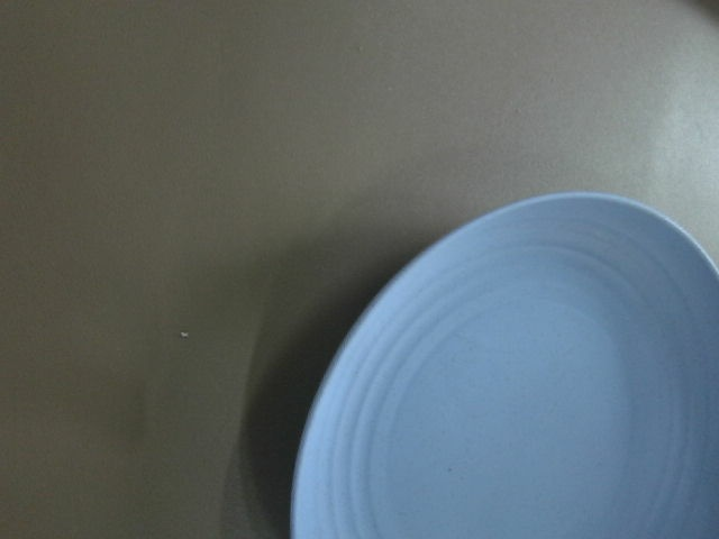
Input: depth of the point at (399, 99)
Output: Roughly 8.6in.
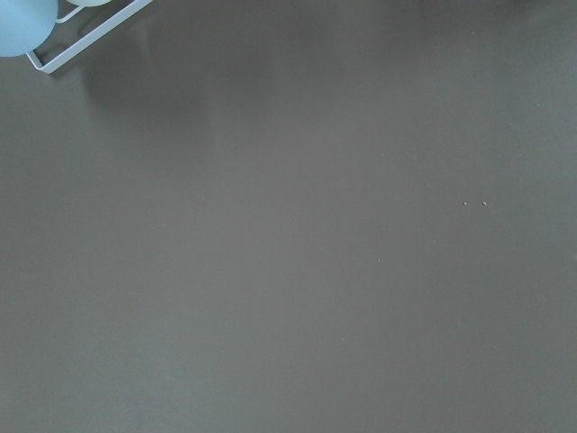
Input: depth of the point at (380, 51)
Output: Roughly 15.2in.
